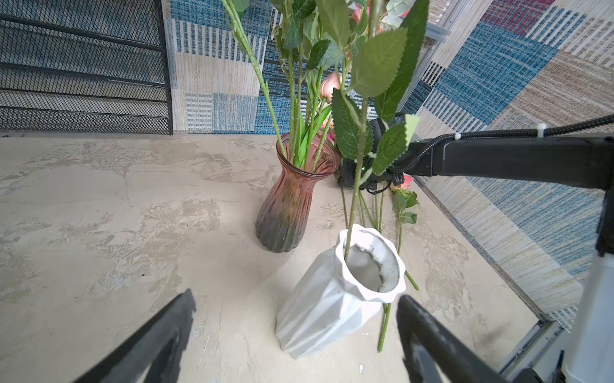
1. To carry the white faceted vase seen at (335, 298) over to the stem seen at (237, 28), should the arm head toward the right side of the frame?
No
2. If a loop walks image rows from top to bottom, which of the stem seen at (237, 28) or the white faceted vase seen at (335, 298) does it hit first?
The stem
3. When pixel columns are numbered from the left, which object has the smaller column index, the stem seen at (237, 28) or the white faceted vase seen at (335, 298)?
The stem
